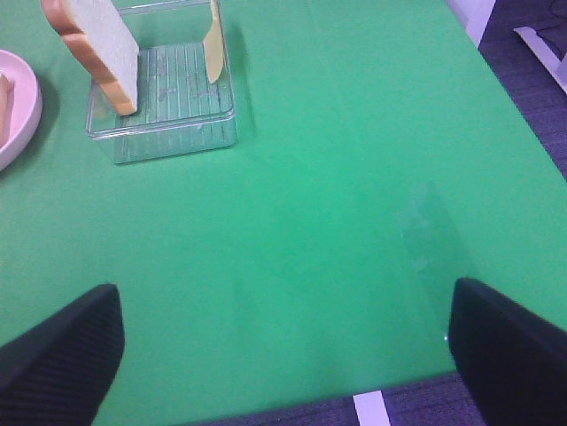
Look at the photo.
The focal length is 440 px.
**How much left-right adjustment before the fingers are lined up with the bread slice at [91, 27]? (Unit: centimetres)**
Left 16 cm.

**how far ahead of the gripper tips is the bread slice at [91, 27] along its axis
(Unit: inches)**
13 in.

